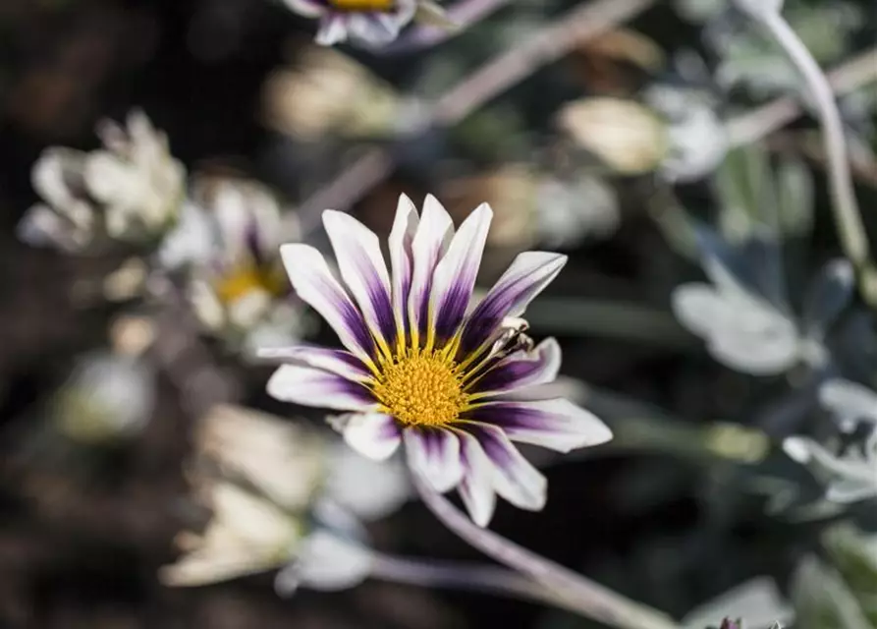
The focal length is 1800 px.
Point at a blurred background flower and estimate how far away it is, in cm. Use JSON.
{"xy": [107, 190], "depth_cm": 41.8}
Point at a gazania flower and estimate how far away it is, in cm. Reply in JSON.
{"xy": [434, 355], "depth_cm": 35.1}
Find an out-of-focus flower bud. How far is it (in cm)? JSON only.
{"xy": [234, 257], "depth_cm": 44.0}
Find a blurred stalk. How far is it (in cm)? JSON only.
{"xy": [830, 143], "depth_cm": 41.1}
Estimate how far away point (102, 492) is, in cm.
55.9
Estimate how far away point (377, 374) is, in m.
0.35
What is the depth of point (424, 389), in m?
0.35
